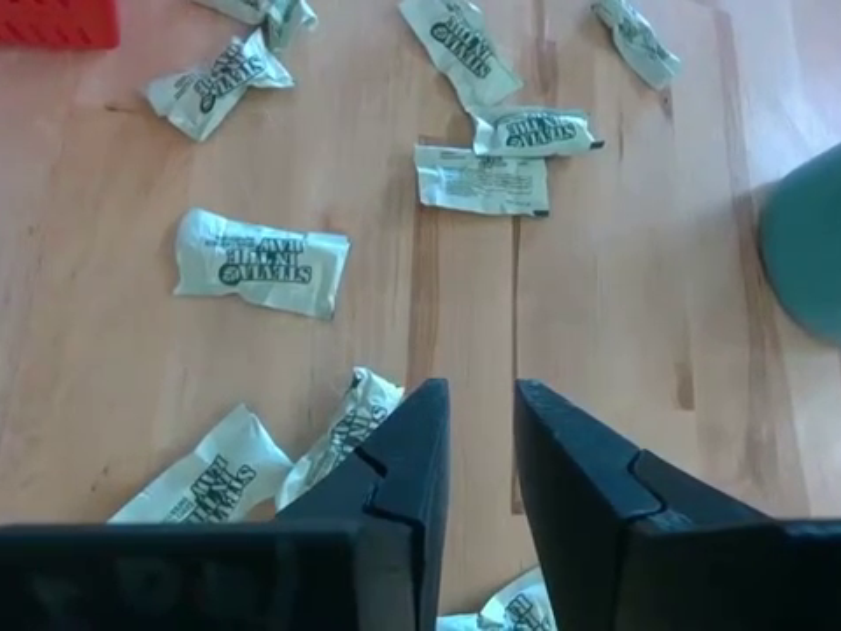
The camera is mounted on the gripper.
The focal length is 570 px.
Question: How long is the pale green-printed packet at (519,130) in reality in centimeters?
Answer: around 5.2 cm

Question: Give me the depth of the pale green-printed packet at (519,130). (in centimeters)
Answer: around 24.9 cm

